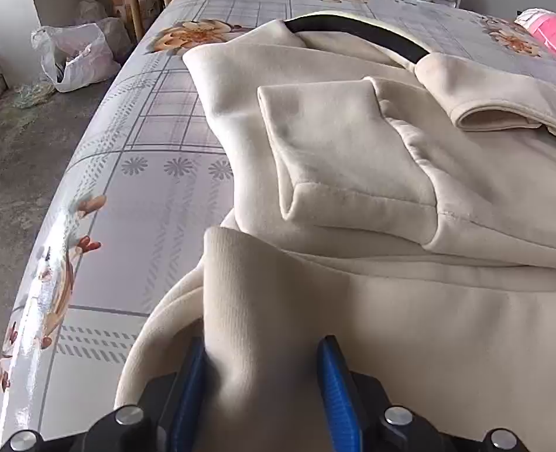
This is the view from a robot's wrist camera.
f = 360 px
### Compute the norm of the vector from the spot at (x=473, y=36) to the spot at (x=445, y=232). Give it in centimetres. Roughly is fine. Digits only.
41

### What depth would a depth sensor at the camera report for the spot at (x=305, y=383)? Give it in centimetres. Roughly is fine. Digits only.
11

### how far away is the spot at (x=408, y=93) from the camera in this shot
Give it in centimetres. Roughly is fine. Digits only.
21

### I need to know which of the spot at (x=456, y=345) and the spot at (x=189, y=356) is farther from the camera.
spot at (x=456, y=345)

### I need to know which is nearer the camera, the spot at (x=276, y=57) or the spot at (x=473, y=36).
spot at (x=276, y=57)

